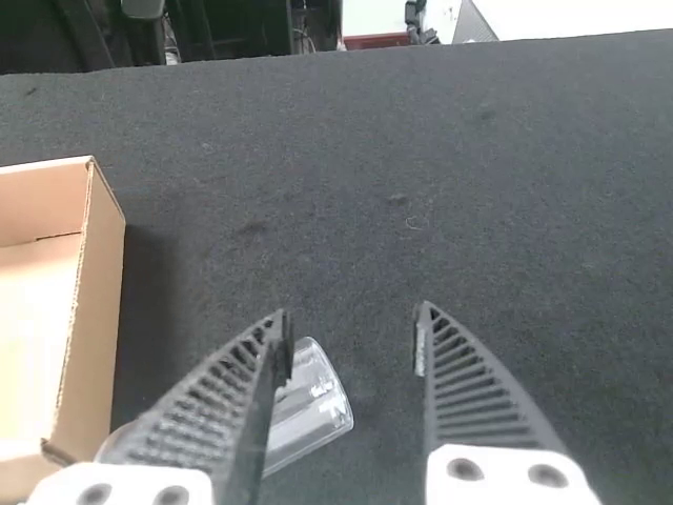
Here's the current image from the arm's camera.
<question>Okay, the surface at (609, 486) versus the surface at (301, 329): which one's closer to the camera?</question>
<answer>The surface at (609, 486)</answer>
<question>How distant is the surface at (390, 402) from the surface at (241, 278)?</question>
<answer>4.4 inches</answer>
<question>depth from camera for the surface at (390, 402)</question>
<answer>9.3 inches</answer>
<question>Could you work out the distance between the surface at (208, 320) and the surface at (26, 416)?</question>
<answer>3.9 inches</answer>
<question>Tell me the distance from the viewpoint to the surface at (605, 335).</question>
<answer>10.0 inches</answer>
